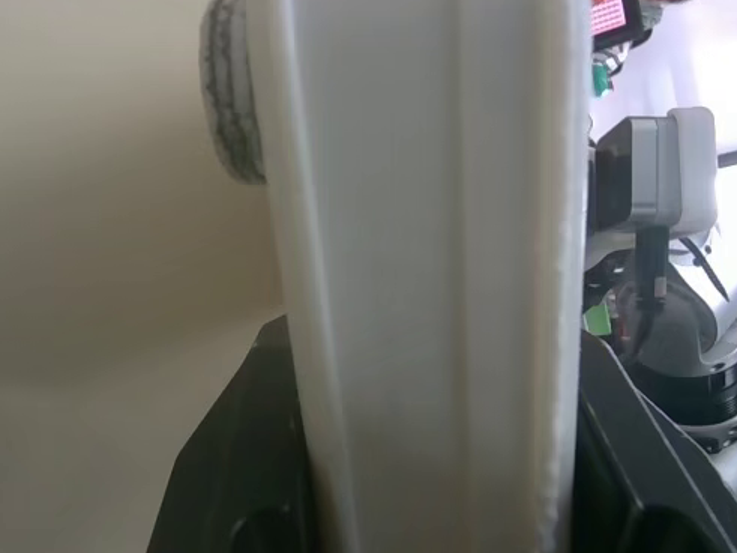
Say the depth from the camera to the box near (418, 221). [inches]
2.2 inches or so.
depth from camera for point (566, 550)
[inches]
Looks like 2.4 inches.
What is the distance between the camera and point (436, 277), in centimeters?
5.7 centimeters from the camera.
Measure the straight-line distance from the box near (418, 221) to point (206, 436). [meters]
That's roughly 0.031 meters.
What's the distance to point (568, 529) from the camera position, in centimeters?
6.1 centimeters or so.
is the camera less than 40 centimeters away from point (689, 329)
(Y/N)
Y
